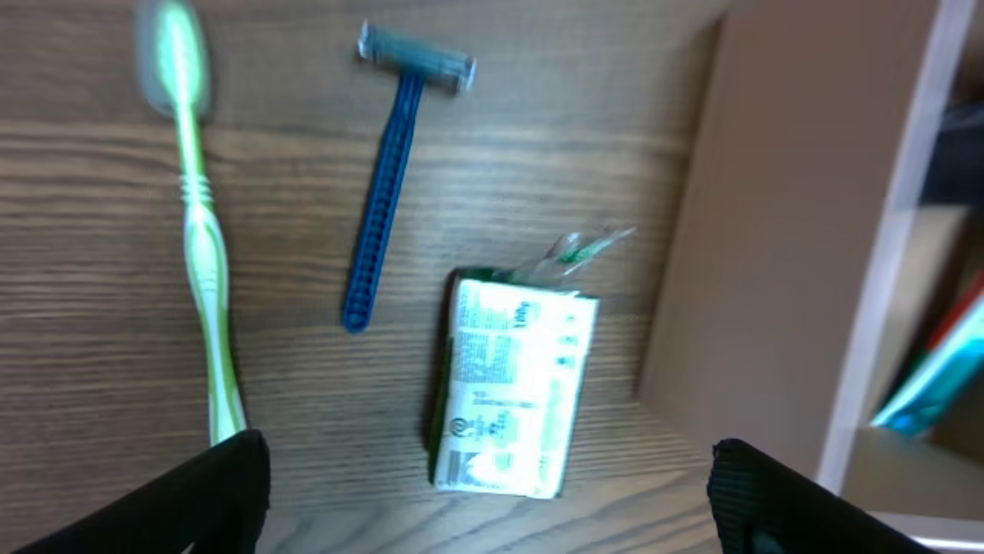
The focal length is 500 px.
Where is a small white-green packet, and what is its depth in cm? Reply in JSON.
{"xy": [520, 328], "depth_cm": 19.2}
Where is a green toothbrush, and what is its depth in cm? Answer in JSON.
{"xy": [172, 59], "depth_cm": 16.3}
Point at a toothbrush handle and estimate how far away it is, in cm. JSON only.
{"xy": [206, 262], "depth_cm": 17.9}
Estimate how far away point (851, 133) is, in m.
0.152
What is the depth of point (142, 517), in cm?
6.2
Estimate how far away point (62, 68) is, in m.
0.174
